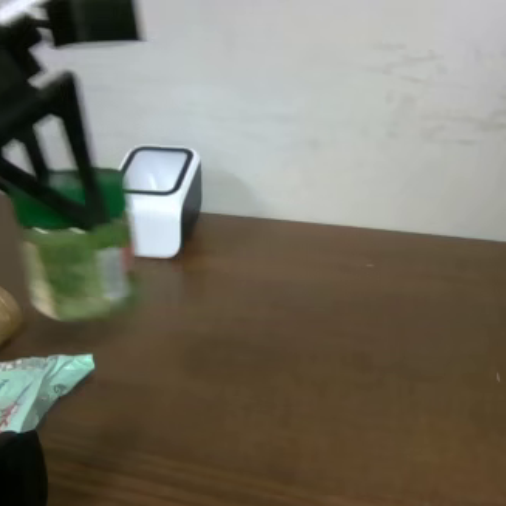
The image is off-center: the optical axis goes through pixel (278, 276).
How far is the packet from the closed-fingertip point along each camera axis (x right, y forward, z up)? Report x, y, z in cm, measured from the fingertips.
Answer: (-15.8, 20.7, -3.3)
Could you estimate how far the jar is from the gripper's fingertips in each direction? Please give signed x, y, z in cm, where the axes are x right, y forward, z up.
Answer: (-11.8, 20.0, 4.4)
